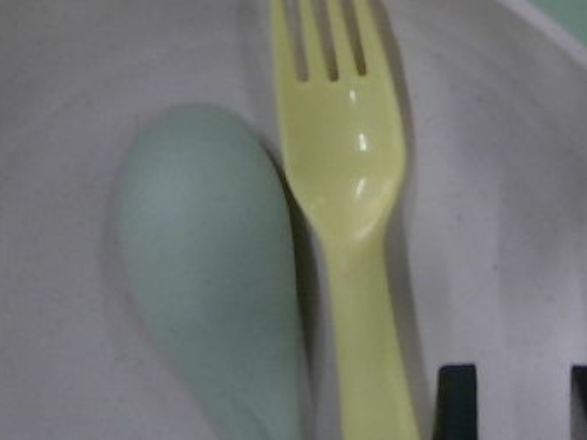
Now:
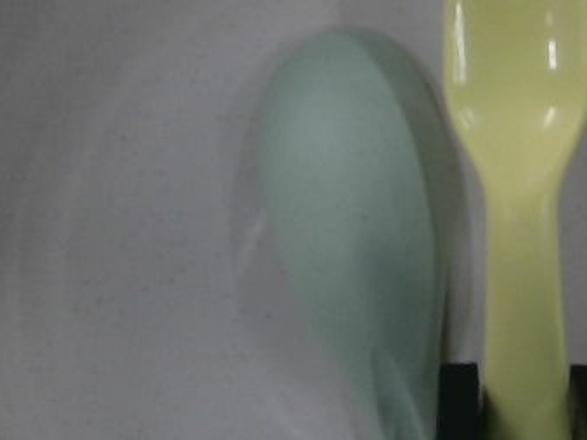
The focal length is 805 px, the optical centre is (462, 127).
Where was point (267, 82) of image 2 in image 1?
[126, 154]
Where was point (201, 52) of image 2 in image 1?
[63, 130]
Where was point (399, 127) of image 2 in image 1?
[242, 195]
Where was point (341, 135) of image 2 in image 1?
[190, 205]
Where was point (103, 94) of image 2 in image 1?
out of view
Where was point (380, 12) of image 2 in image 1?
[223, 90]
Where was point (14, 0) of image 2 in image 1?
out of view
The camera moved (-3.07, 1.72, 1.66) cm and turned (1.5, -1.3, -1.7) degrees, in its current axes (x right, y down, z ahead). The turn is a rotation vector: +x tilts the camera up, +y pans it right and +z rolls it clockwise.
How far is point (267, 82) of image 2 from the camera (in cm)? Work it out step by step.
In image 1: (126, 154)
Lens distortion: small
Corrected for the turn = (126, 154) rotated by (-1.5, 1.3, 1.7) degrees = (146, 165)
Parallax in x = 146 - 267 = -121 px
Pixels from centre = 146 - 462 = -316 px
Depth = (focal length × move right - pixels from centre × move ahead) / parallax = (805 × (-3.07) - (-316) × 1.66) / (-121) = (-2471.35 - (-524.56)) / (-121) = -1946.79 / (-121) = 16.1 cm
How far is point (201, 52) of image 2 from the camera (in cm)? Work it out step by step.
In image 1: (63, 130)
Lens distortion: small
Corrected for the turn = (63, 130) rotated by (-1.5, 1.3, 1.7) degrees = (85, 139)
Parallax in x = 85 - 201 = -116 px
Pixels from centre = 85 - 462 = -377 px
Depth = (focal length × move right - pixels from centre × move ahead) / parallax = (805 × (-3.07) - (-377) × 1.66) / (-116) = (-2471.35 - (-625.82)) / (-116) = -1845.53 / (-116) = 15.9 cm
